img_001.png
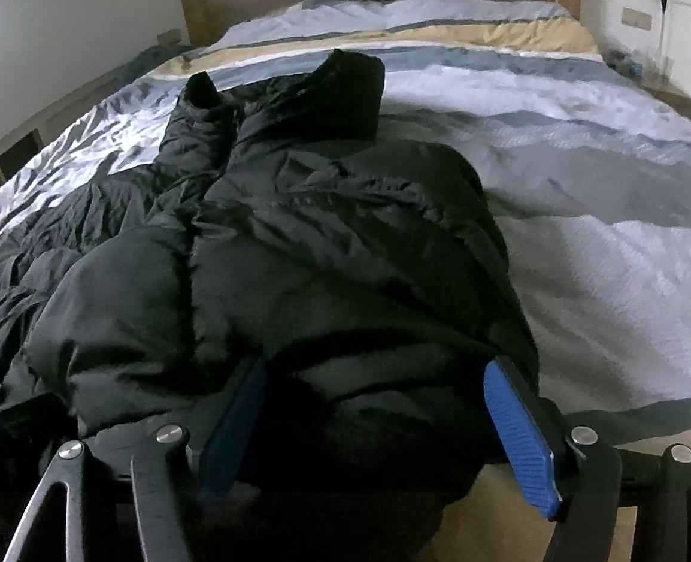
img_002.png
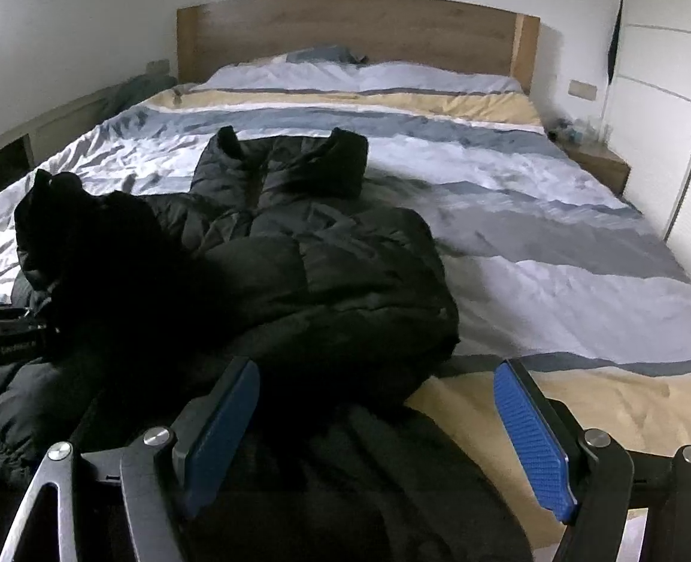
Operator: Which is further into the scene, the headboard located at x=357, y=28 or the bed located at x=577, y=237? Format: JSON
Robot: {"value": "headboard"}
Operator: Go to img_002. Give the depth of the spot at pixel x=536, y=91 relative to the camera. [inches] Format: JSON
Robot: {"value_in": 60.0}
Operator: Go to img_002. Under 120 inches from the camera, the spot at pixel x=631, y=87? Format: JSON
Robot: {"value": true}
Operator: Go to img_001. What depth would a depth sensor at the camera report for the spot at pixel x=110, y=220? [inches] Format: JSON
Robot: {"value_in": 12.7}
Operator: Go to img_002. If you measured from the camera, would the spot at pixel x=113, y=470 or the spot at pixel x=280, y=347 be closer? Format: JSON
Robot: {"value": "spot at pixel x=113, y=470"}
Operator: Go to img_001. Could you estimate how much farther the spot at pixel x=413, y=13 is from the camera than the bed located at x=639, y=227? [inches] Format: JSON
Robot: {"value_in": 31.0}
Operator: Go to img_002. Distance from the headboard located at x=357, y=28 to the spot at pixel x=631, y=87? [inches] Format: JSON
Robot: {"value_in": 55.0}
